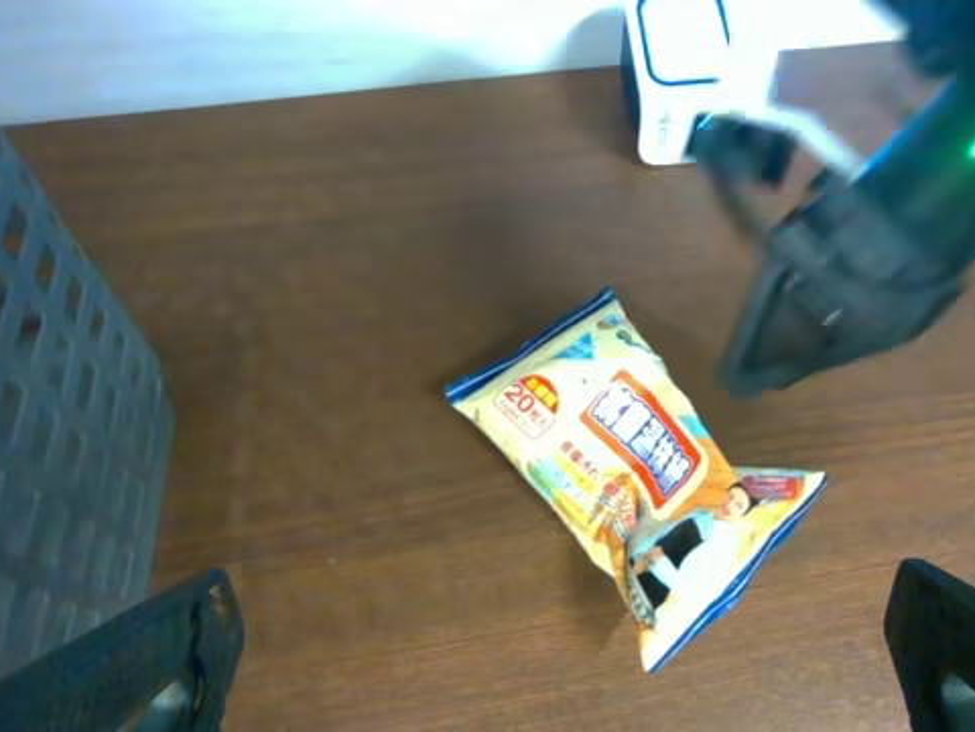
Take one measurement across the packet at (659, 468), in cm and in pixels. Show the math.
Physical span ≈ 19.3 cm
Edges: (555, 325), (744, 585)
Apparent span = √((744 − 555)² + (585 − 325)²) = 321 px
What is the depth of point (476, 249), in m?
0.515
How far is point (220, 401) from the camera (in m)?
0.443
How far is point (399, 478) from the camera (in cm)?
42.1
